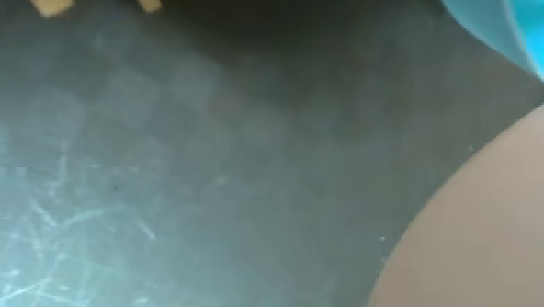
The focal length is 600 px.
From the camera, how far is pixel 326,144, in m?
0.185 m
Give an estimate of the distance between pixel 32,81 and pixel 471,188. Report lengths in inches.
4.4 in
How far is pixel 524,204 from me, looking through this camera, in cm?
6.1 cm
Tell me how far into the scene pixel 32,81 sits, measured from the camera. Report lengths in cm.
14.6 cm
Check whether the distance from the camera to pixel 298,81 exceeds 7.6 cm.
Yes
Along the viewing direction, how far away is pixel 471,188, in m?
0.068 m
